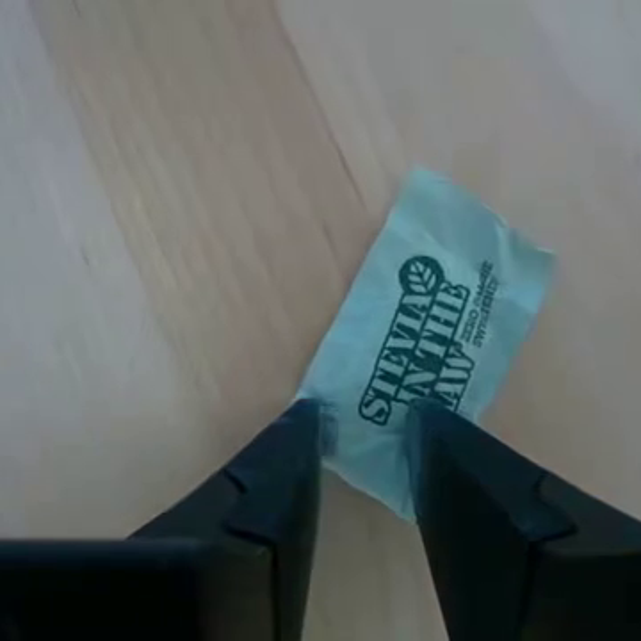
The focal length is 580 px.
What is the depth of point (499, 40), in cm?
10.6
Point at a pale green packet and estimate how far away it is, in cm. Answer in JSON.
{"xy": [442, 303], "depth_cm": 10.1}
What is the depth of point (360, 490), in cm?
10.0
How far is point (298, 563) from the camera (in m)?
0.061
